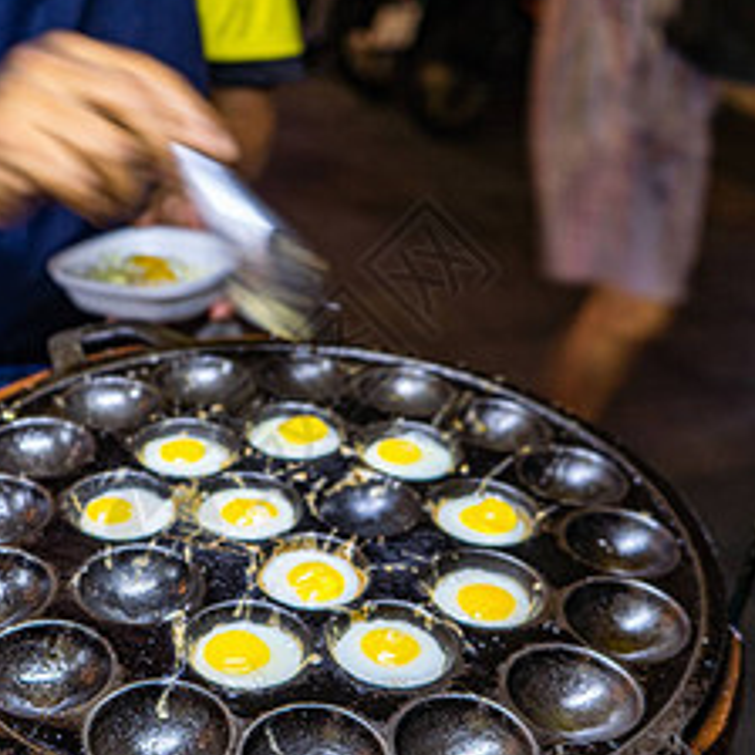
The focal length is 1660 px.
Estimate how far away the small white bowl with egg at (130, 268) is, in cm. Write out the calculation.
Endpoints: (48, 263), (228, 279)
Physical size: about 10.4 cm
Size in pixels = sqrt((228 - 48)^2 + (279 - 263)^2) = 181 px
Distance from the camera = focal length * physical size / size in pixels = 1660 * 10.4 / 181 = 95.4 cm
